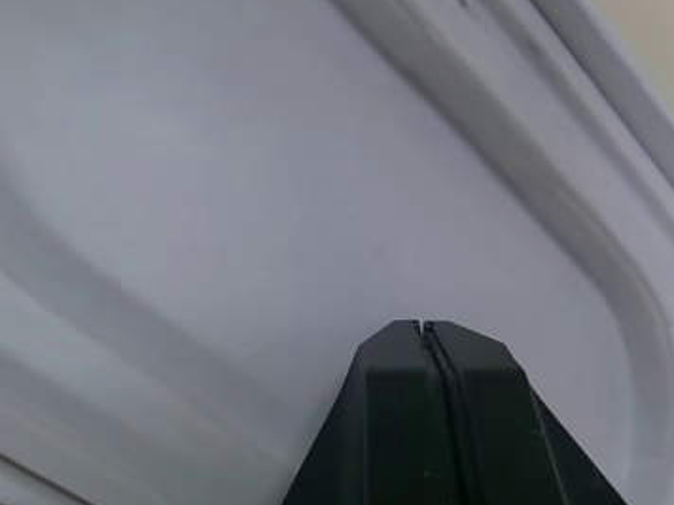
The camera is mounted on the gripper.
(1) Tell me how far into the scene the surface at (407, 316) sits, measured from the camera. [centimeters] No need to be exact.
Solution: Approximately 10 cm.
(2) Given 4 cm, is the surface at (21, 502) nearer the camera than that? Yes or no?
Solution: No.
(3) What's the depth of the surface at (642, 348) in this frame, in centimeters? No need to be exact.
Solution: Approximately 12 cm.
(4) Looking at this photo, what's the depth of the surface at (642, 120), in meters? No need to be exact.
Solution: Approximately 0.13 m.
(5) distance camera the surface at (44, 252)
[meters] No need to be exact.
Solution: Approximately 0.08 m.
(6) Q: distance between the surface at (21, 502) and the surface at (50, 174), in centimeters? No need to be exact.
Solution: Approximately 3 cm.
